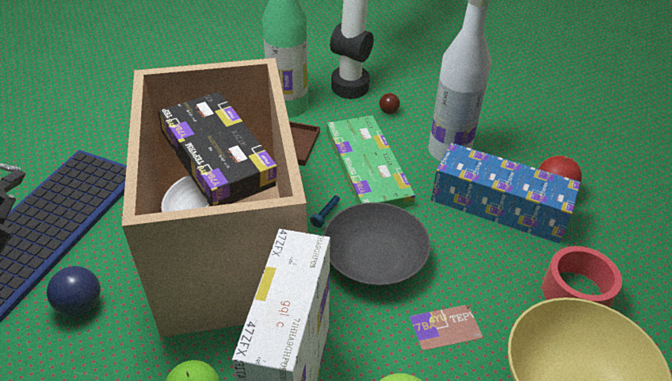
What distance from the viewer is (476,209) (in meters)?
0.962

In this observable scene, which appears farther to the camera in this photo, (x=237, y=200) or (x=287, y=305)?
(x=237, y=200)

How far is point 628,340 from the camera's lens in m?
0.764

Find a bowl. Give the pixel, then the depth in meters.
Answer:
(377, 244), 0.921 meters

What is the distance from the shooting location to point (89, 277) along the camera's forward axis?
805 mm

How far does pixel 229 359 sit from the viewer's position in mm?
784

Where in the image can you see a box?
(288, 313)

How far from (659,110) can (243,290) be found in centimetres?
89.6

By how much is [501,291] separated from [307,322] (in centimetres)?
37.0

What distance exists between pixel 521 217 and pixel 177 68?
0.559 metres

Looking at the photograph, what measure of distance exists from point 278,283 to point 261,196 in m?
0.376

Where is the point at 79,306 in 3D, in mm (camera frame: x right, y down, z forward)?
(-335, 152, 792)

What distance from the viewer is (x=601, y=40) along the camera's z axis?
1.363 m

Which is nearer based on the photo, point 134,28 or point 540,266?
point 540,266

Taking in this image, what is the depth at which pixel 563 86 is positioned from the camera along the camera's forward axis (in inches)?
48.53

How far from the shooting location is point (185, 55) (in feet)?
4.230

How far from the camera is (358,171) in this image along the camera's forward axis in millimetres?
1006

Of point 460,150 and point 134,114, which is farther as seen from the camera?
point 460,150

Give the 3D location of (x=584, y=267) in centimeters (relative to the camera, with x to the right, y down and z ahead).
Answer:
(36.0, 11.1, 87.9)
